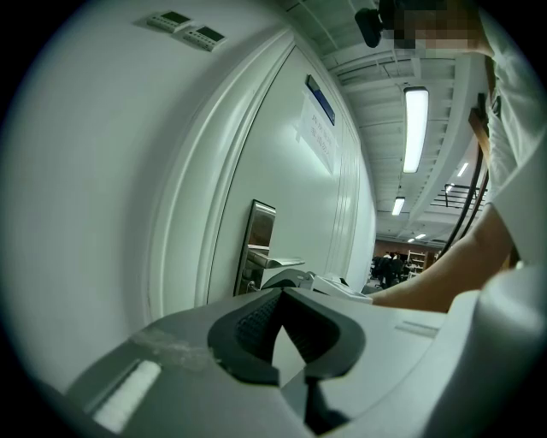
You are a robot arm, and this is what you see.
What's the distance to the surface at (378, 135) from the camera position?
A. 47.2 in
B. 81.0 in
A
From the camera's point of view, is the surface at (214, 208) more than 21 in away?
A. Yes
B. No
B
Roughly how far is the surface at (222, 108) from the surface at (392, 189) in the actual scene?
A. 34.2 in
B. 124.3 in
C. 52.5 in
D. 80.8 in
B
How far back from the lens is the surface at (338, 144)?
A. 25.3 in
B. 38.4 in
A
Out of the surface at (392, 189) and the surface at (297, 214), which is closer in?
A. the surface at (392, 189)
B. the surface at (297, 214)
B
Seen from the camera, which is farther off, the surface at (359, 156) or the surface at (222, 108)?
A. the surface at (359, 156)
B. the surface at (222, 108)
A
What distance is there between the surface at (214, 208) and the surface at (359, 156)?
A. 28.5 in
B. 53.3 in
B
